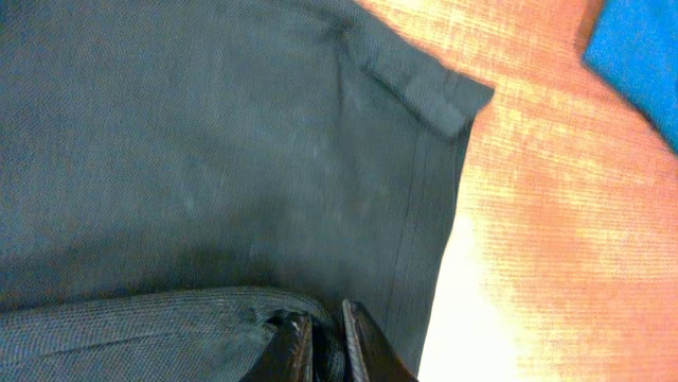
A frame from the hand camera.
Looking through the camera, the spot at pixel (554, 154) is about 0.159 meters away.
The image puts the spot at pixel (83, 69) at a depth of 0.107 meters.
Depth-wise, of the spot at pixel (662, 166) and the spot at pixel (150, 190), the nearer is the spot at pixel (150, 190).
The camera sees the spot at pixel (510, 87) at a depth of 0.152 meters.
